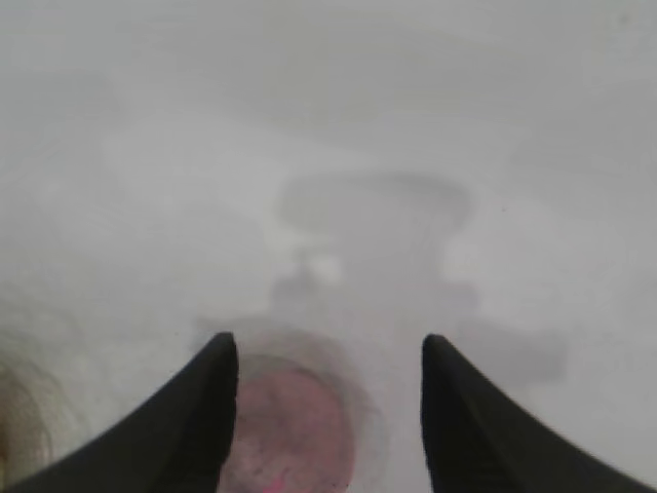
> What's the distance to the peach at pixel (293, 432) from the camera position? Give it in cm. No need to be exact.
25 centimeters
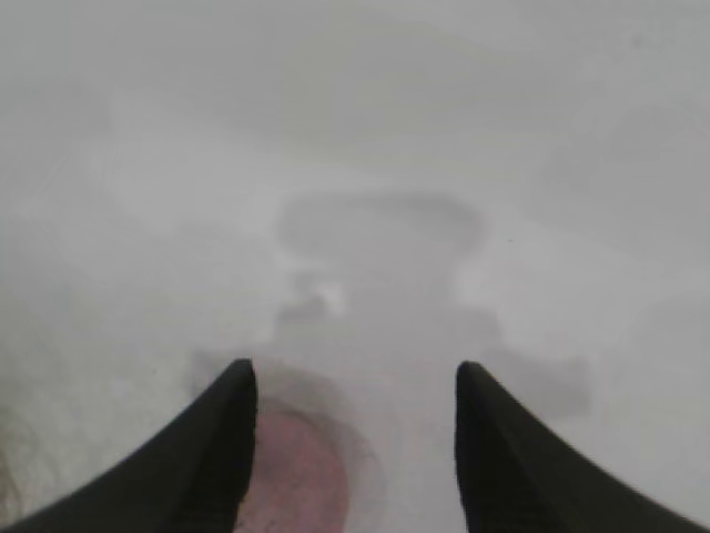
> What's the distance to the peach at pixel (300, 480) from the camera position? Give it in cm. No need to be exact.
25 centimeters
